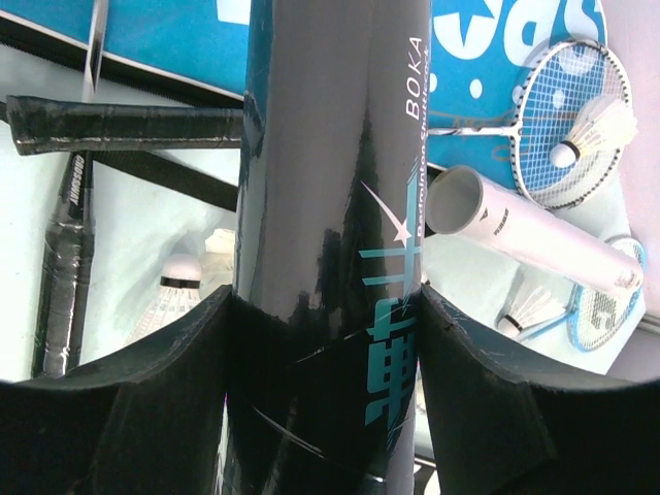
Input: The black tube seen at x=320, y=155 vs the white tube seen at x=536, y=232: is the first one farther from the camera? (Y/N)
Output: N
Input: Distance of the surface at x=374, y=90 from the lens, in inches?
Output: 4.5 in from the camera.
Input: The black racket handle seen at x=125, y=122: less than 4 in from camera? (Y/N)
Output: N
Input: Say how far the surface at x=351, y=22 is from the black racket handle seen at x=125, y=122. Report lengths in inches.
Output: It comes to 6.4 in.
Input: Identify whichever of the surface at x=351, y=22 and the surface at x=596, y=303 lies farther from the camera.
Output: It's the surface at x=596, y=303.
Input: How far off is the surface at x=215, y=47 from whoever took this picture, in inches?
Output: Close to 10.3 in.
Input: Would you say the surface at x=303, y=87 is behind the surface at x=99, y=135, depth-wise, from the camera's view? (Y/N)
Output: N
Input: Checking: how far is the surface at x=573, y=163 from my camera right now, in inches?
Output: Estimated at 19.5 in.
